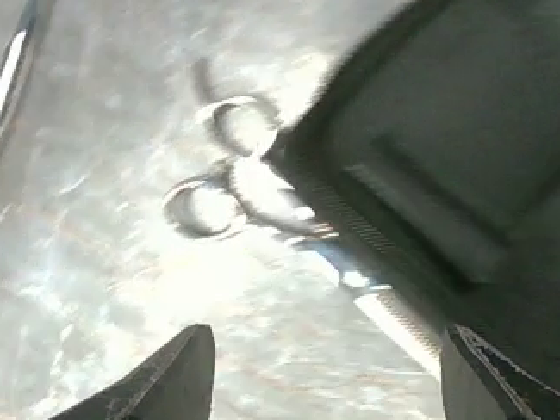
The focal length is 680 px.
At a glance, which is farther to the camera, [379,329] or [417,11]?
[379,329]

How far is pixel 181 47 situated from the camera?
260 mm

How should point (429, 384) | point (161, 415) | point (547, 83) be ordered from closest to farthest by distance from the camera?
point (161, 415)
point (547, 83)
point (429, 384)

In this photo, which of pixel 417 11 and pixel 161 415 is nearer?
pixel 161 415

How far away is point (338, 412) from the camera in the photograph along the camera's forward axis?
256 mm

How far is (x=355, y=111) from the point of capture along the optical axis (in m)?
0.226

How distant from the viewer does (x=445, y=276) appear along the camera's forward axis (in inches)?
8.67

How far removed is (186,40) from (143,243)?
0.080 metres

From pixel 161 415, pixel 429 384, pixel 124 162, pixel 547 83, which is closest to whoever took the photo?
pixel 161 415

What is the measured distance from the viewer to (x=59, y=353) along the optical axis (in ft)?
0.946

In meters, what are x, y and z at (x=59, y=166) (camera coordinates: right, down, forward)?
(-0.088, -0.017, 0.279)

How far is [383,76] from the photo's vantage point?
225mm

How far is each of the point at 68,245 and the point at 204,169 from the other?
2.67 inches

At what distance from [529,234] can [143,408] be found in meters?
0.158

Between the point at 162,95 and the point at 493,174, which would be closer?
the point at 493,174

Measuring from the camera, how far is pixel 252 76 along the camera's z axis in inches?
9.96

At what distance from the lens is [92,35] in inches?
10.61

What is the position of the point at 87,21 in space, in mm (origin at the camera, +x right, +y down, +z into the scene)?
(-73, -72, 269)

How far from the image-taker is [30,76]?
0.914ft

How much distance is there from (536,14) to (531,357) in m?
0.112

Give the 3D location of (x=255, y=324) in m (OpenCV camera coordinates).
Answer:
(-0.009, 0.045, 0.262)

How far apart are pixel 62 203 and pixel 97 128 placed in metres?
0.035

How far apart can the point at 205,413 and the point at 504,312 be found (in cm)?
12.1
